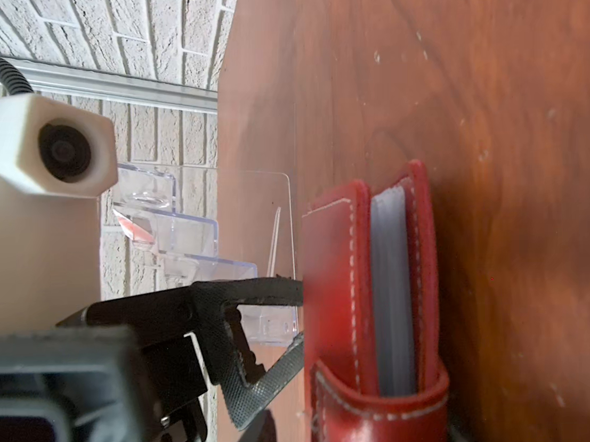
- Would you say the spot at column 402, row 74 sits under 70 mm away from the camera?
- no
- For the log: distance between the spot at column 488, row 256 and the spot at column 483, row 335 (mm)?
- roughly 18 mm
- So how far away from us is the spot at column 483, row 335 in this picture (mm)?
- roughly 79 mm
